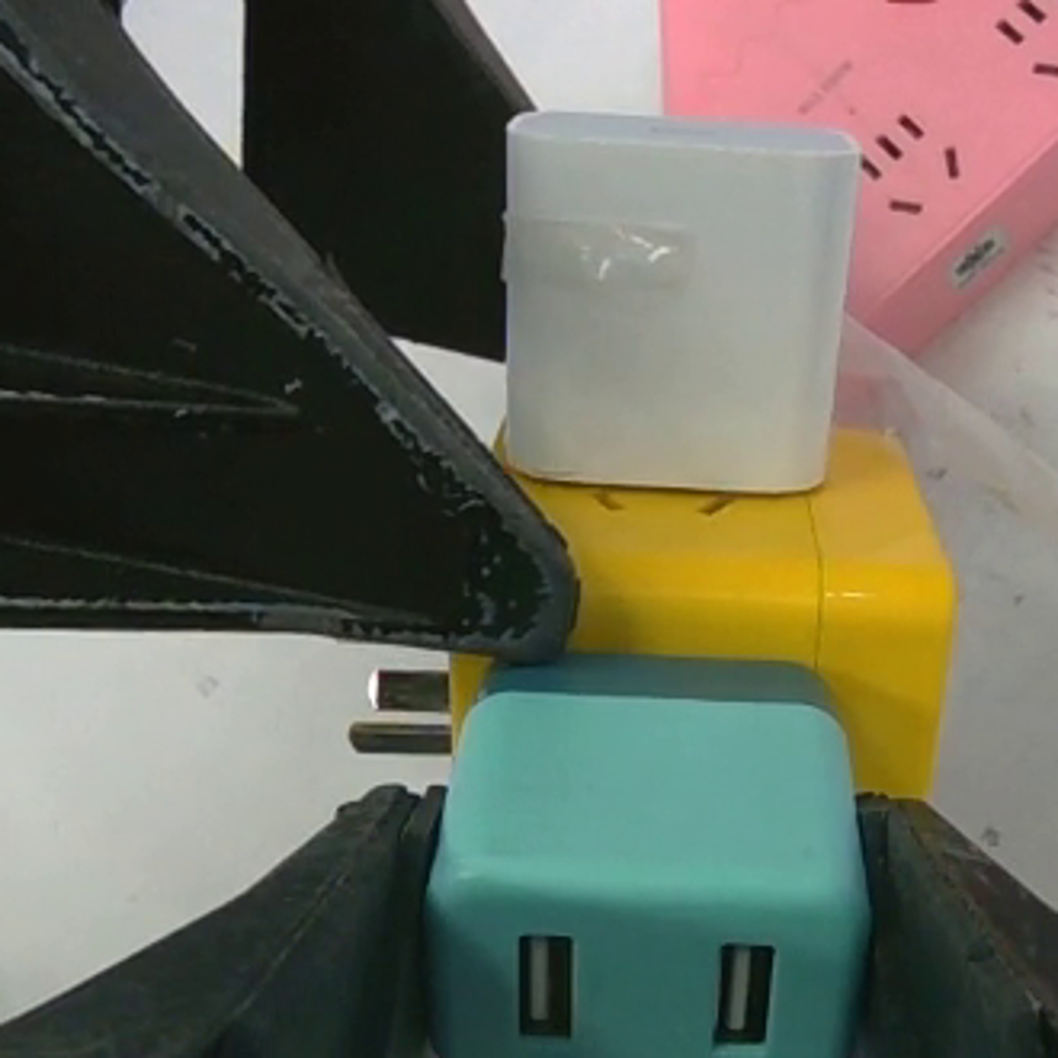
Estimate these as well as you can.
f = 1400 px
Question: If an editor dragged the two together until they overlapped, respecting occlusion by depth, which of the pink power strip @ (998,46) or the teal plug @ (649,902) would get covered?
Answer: the pink power strip

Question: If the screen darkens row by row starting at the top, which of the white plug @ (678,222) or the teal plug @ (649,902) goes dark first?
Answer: the white plug

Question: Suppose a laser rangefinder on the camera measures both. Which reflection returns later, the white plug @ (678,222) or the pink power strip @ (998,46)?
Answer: the pink power strip

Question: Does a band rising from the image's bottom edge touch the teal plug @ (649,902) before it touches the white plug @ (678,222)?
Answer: yes

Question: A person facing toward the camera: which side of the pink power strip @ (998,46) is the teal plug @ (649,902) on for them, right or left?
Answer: right

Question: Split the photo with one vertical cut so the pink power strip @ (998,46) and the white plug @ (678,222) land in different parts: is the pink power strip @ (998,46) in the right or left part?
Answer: right

